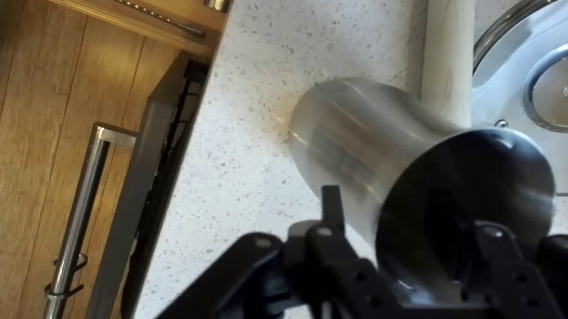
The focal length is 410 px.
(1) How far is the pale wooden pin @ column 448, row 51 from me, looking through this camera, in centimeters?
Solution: 26.9 centimeters.
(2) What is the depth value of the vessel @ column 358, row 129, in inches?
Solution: The depth is 7.7 inches.
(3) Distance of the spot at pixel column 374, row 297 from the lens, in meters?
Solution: Depth: 0.088 meters.
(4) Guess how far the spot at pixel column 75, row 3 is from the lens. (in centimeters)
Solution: It's 45.5 centimeters away.
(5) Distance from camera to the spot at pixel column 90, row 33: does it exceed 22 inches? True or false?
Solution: true
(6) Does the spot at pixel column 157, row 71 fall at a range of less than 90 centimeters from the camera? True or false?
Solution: false
